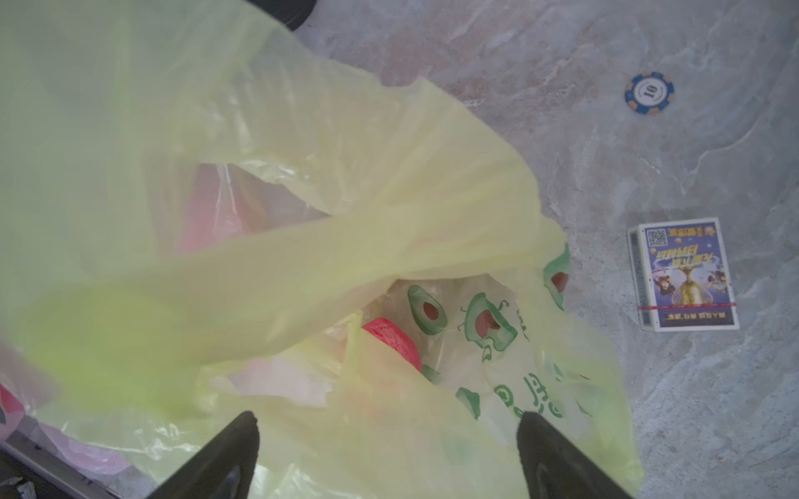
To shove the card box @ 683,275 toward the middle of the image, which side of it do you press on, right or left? right
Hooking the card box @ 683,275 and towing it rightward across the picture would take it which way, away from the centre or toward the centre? away from the centre
